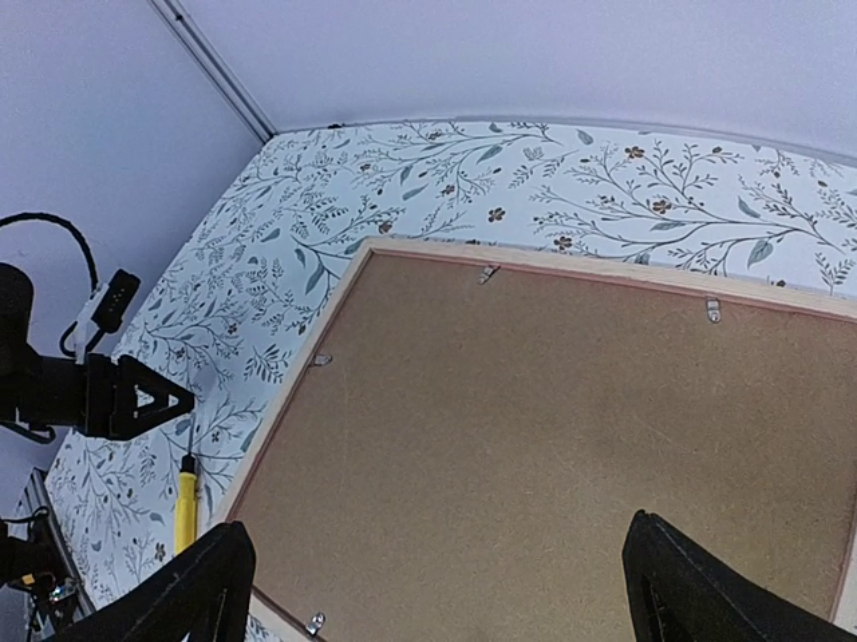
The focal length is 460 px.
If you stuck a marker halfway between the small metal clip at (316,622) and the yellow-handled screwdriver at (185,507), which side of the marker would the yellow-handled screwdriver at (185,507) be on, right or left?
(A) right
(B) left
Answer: B
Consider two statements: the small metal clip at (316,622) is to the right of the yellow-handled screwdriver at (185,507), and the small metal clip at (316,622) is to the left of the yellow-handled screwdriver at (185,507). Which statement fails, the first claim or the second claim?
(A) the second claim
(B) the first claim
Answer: A
